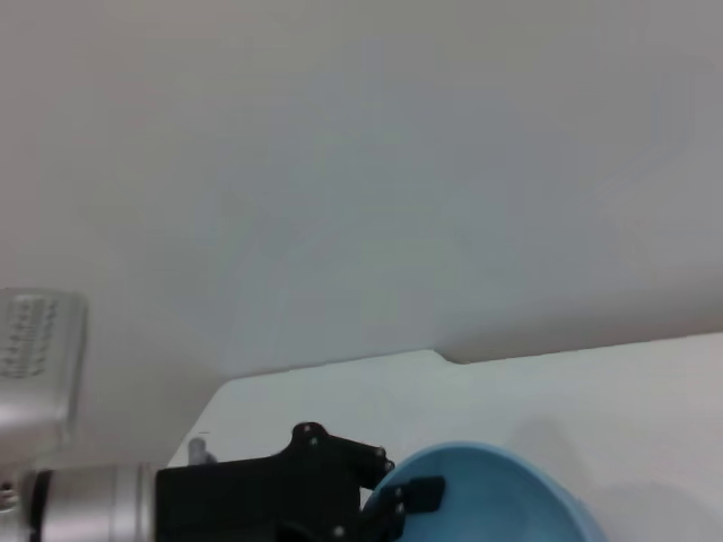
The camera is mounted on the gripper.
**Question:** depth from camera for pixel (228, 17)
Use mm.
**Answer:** 436 mm

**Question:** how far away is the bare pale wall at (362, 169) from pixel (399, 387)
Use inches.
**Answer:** 8.7 in

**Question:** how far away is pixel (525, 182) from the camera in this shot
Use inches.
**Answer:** 17.2 in

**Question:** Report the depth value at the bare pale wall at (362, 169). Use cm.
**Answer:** 49.4 cm

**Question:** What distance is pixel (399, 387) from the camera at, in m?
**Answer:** 0.621 m

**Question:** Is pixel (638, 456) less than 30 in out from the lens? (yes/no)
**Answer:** Yes

